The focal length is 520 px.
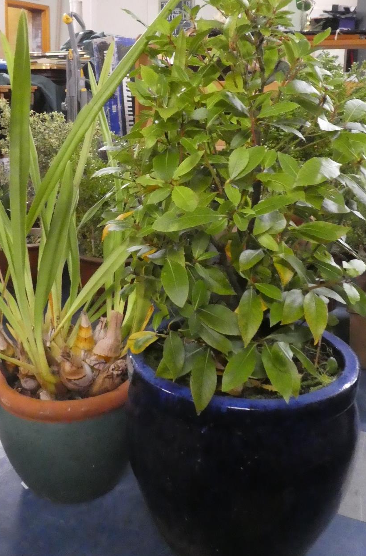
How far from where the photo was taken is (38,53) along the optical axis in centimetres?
455

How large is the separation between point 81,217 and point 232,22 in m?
1.52

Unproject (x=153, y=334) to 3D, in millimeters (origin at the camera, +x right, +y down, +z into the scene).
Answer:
(-51, 98, 913)

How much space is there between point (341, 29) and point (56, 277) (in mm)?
2520

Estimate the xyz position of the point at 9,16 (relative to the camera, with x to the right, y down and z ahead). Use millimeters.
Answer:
(-2828, -4257, 8516)

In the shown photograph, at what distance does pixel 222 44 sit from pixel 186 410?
1.82 feet

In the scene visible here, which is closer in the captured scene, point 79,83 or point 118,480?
point 118,480

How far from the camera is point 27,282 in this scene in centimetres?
110

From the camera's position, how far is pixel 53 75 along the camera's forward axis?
168 inches

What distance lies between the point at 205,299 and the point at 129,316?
0.48 m

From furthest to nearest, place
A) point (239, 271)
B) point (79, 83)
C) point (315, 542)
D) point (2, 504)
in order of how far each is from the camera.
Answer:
point (79, 83)
point (2, 504)
point (315, 542)
point (239, 271)

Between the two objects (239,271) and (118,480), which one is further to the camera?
(118,480)

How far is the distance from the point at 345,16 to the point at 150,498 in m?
3.32

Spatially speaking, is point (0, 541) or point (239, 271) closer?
point (239, 271)

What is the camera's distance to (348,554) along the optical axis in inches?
41.5

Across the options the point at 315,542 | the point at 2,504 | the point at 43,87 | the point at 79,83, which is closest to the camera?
the point at 315,542

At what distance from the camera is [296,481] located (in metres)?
0.80

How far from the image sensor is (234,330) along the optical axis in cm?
78

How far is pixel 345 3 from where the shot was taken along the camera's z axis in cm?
578

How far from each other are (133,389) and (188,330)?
0.18 meters

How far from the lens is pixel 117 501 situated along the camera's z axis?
1193 mm

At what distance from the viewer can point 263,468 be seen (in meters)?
0.79

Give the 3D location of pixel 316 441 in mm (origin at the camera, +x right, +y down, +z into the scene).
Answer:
(206, 250, 800)
